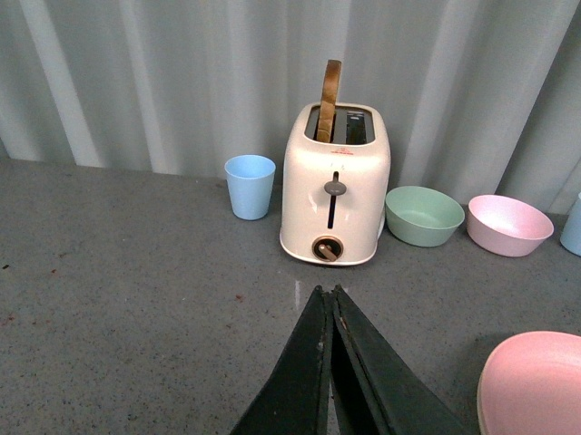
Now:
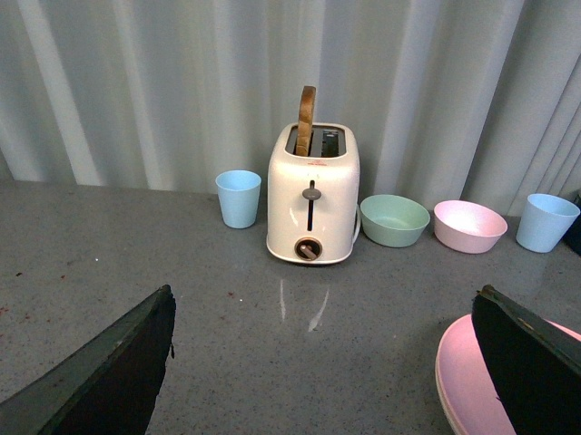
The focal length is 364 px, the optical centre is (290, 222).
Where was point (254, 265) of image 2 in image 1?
[265, 264]
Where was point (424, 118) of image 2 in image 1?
[461, 100]
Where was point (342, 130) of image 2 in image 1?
[369, 113]
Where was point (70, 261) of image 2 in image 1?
[63, 253]
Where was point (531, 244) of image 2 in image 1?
[578, 247]
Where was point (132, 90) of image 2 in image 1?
[134, 62]
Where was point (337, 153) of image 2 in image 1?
[363, 140]
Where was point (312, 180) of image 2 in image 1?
[336, 172]
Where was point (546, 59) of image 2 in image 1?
out of view
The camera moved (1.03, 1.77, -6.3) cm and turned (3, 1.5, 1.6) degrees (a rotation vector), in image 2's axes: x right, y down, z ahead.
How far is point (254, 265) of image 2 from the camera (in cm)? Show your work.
In image 1: (265, 264)
Lens distortion: small
Without the rotation = (265, 264) rotated by (-3, -1.5, -1.6) degrees = (257, 284)
Shift in y = 284 − 265 = 19 px
Pixels from centre = 284 − 222 = 62 px
Depth = (focal length × move down − pixels from centre × move ahead) / shift = (364 × 1.77 − 62 × (-6.3)) / 19 = (644.28 − (-390.6)) / 19 = 1034.88 / 19 = 54.5 cm
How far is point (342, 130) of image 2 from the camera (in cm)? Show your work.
In image 1: (369, 113)
Lens distortion: small
Without the rotation = (369, 113) rotated by (-3, -1.5, -1.6) degrees = (355, 132)
Shift in x = 355 − 342 = 13 px
Pixels from centre = 355 − 290 = 65 px
Depth = (focal length × move right − pixels from centre × move ahead) / shift = (364 × 1.03 − 65 × (-6.3)) / 13 = (374.92 − (-409.5)) / 13 = 784.42 / 13 = 60.3 cm
